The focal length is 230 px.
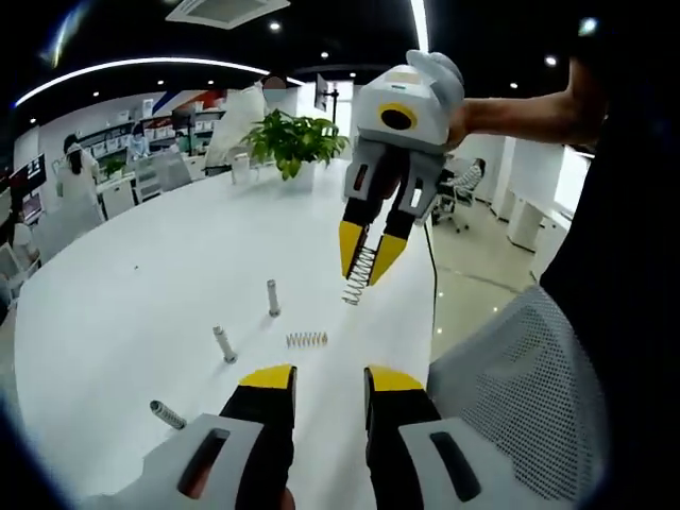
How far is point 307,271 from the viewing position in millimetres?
410

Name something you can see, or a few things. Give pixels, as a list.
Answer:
- spring [360,278]

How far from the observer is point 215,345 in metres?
0.252

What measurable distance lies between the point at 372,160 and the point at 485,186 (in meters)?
5.571

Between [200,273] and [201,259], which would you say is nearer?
[200,273]

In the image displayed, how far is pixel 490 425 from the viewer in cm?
13.1

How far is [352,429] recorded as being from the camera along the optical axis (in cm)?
18.4

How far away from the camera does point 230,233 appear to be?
0.519 m

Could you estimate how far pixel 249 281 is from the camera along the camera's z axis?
0.374 m

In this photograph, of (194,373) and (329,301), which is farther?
(329,301)

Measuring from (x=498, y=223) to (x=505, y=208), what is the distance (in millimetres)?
354

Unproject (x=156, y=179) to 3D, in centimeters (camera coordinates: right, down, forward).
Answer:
(-212.4, -102.4, 192.3)

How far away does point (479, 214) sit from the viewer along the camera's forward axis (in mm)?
3770

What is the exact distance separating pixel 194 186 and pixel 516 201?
3919 mm

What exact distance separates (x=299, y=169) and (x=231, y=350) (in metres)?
0.715

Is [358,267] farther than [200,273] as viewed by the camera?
No

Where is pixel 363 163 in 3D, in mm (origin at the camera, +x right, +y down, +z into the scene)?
(26, -90, 185)

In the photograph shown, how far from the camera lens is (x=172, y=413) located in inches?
5.48
